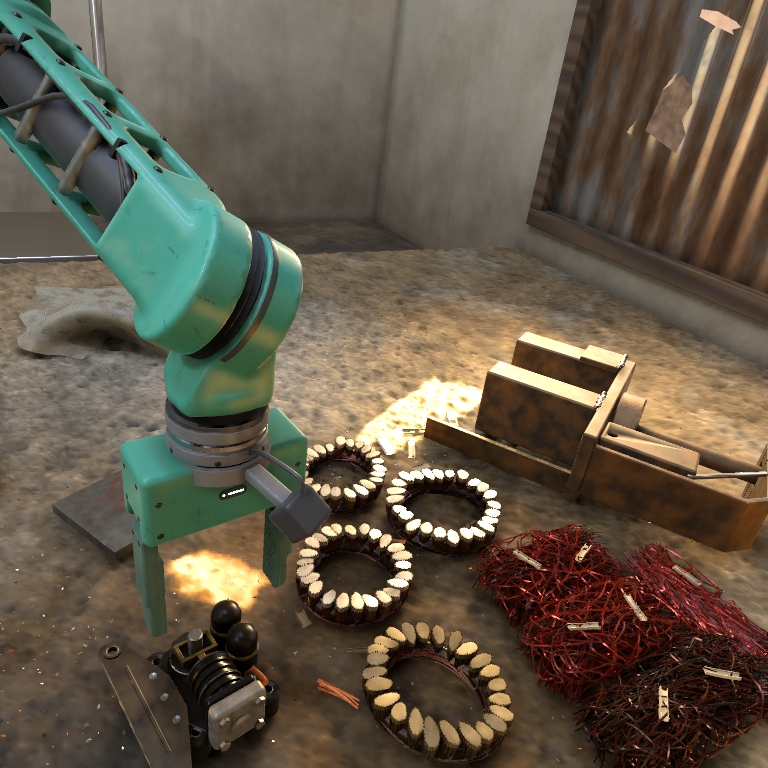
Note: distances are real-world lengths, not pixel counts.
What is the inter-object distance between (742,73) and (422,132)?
119.9 cm

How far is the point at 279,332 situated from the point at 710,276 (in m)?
1.317

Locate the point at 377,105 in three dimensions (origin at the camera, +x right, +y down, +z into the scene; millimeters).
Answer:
(-26, -1104, 2444)

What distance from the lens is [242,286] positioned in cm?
31.8

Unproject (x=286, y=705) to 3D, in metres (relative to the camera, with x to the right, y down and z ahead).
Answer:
(-0.081, 0.267, 0.512)

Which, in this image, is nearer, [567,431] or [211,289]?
[211,289]

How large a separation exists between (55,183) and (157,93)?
1.972 m

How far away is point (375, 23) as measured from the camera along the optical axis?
2293 millimetres

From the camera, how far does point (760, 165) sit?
4.228 feet

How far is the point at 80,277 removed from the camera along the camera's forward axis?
1287 millimetres

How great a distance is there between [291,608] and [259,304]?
1.232 feet

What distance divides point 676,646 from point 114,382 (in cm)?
80.7

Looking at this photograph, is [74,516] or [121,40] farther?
[121,40]

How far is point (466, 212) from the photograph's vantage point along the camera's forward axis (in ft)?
6.962

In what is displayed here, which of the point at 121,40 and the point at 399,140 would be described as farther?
the point at 399,140

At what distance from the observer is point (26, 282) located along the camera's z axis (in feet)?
4.002

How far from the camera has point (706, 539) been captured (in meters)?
0.731

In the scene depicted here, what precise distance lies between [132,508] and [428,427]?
0.546 m

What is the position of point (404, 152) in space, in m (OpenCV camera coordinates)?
(0.080, -0.906, 2.413)

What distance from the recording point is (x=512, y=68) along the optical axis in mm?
1840

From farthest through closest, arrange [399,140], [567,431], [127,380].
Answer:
1. [399,140]
2. [127,380]
3. [567,431]

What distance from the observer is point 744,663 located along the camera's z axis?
551mm

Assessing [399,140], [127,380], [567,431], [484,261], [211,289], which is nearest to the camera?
[211,289]
